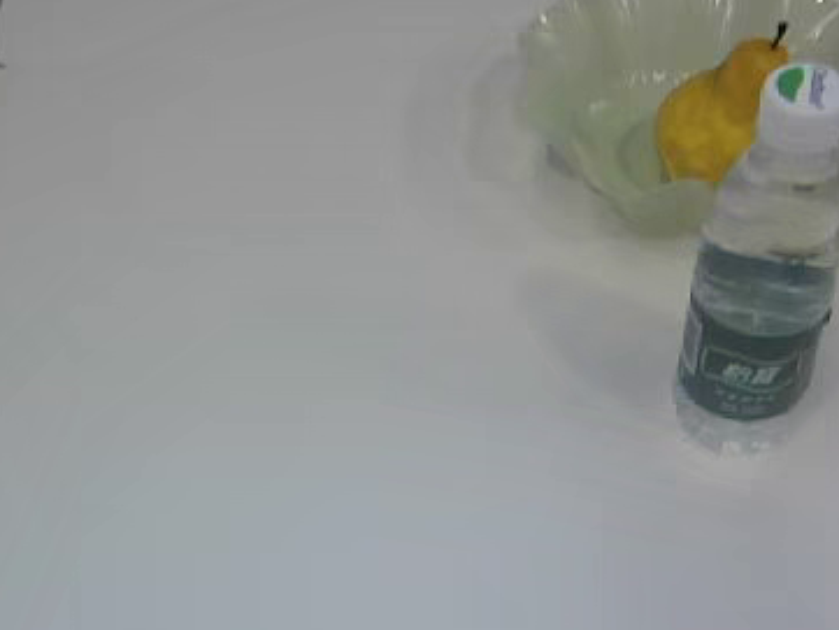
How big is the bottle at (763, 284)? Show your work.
Physical span ≈ 16.5 cm
Edge pixels: (732, 450), (806, 64)
Span in the image = √((806 − 732)² + (450 − 64)²) = 393 px
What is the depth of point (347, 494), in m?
0.50
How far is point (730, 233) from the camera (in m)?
0.43
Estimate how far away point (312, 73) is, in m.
0.68
